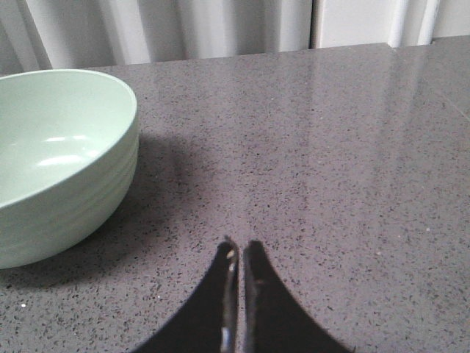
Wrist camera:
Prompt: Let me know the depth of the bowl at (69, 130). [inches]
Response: 14.1 in

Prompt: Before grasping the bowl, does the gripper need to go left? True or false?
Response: true

